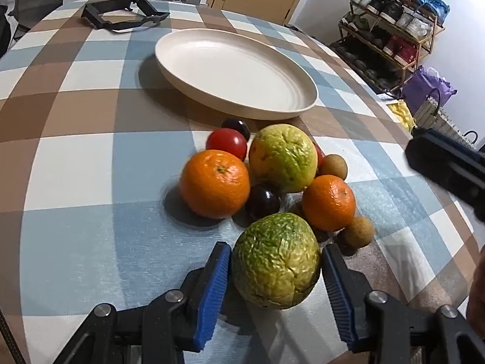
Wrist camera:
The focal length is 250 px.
### Which is further into the scene, the shoe rack at (x=425, y=45) or the cream plate?
the shoe rack

### Range to the large orange at (x=214, y=181)?
13.1 cm

### How wide should I open the fingers to get around the large orange at (x=214, y=181)?
4.1 cm

